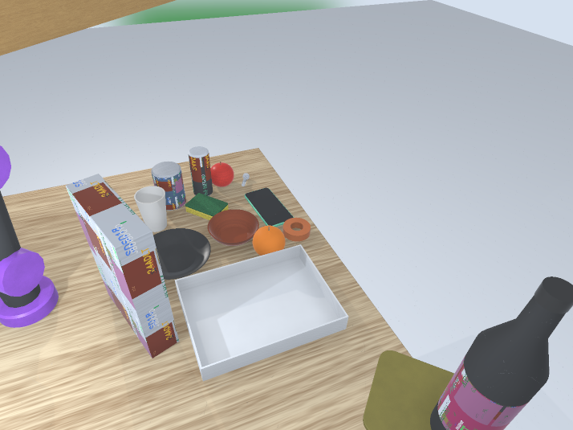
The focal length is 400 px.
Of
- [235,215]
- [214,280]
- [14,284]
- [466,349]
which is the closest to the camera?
[14,284]

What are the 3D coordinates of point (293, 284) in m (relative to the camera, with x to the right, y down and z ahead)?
(0.014, 0.150, 0.859)

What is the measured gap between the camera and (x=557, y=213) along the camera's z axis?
2077 millimetres

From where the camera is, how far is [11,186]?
6.900 ft

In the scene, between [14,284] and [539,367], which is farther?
[14,284]

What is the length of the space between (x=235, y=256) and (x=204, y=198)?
21.3 cm

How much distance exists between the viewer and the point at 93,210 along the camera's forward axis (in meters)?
0.598

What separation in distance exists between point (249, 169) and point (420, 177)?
1.399 meters

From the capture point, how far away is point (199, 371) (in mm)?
699

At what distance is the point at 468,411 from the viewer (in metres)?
0.474

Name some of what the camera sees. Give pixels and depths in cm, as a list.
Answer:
- box [126,261]: 56.2 cm
- cup [154,209]: 92.4 cm
- phone [268,206]: 105.6 cm

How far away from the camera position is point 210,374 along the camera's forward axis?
2.234 feet

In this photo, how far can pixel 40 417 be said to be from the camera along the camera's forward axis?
627 mm

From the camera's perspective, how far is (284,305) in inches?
32.10

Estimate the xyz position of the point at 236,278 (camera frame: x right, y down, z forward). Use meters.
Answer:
(-0.110, 0.139, 0.866)

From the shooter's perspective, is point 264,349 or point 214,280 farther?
point 214,280

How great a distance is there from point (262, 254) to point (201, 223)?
0.212 metres

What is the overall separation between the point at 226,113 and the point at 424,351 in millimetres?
2088
